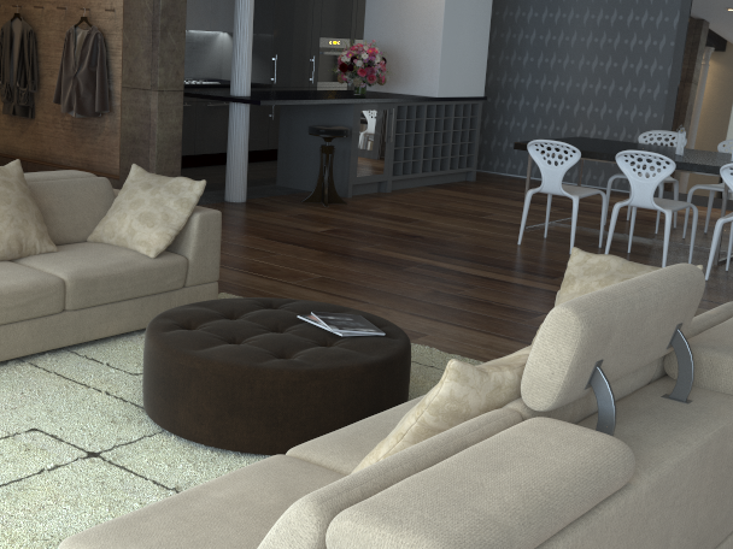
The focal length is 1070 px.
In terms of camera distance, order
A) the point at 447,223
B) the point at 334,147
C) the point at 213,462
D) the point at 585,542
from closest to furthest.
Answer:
the point at 585,542 < the point at 213,462 < the point at 447,223 < the point at 334,147

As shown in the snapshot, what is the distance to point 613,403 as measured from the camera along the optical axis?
2.52 meters

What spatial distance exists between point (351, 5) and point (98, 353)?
30.1ft

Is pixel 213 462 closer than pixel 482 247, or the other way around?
pixel 213 462

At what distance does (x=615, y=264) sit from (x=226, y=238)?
4.17m

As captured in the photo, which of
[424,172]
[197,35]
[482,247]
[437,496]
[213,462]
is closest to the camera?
[437,496]

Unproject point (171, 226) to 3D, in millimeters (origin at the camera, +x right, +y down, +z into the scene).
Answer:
(-969, -237, 5265)

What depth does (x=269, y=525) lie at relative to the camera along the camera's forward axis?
247cm

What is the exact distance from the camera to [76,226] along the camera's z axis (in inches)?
211

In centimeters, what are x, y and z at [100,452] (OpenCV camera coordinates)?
(-94, 63, 373)

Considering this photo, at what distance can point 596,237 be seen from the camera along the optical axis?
8.86 m

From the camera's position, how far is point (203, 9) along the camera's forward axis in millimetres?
11709

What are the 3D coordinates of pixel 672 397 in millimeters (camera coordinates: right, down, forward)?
(823, 333, 2968)

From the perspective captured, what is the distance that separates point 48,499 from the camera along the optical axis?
3.34 meters

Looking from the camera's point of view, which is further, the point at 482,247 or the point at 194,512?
the point at 482,247

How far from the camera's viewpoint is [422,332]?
18.5 ft

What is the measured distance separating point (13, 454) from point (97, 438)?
0.31m

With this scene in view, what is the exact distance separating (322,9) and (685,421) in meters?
10.6

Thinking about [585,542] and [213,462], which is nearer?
[585,542]

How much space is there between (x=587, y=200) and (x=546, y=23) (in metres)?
2.35

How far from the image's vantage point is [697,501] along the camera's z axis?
107 inches

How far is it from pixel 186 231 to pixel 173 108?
2.90 metres

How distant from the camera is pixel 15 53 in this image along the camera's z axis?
29.3ft
